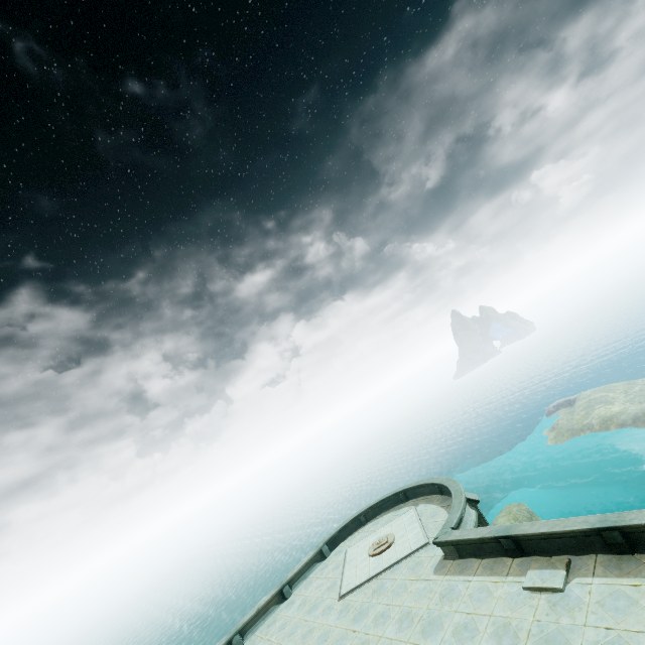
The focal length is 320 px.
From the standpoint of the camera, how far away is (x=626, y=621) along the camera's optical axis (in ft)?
27.2

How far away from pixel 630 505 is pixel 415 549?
27.8 metres

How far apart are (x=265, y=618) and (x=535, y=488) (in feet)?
111

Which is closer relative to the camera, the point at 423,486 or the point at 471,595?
the point at 471,595

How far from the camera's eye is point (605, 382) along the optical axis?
7612cm

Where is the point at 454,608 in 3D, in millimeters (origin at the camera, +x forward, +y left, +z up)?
(12031, -4906, -10659)

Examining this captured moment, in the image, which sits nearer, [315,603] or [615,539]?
[615,539]

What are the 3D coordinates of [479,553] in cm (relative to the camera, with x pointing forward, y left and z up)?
(1386, -673, -994)

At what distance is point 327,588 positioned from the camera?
62.8ft

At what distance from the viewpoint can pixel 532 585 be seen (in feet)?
35.4

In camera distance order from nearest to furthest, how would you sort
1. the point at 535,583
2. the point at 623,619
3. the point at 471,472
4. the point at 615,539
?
the point at 623,619, the point at 615,539, the point at 535,583, the point at 471,472

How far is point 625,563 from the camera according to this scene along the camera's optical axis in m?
9.75

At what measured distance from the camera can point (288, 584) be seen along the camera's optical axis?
21.3m

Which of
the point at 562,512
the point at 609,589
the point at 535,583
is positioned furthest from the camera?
the point at 562,512

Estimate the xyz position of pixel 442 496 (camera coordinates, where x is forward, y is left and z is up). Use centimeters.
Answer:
(2167, -809, -1168)

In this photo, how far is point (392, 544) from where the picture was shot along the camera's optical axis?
757 inches

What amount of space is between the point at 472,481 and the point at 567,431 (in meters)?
17.4

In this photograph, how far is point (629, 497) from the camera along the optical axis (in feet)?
102

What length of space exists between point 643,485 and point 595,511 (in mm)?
5515

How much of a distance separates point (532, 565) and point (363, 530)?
593 inches

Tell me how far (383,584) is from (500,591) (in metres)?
6.68

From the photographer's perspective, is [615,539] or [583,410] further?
[583,410]

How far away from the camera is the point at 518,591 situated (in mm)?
11078
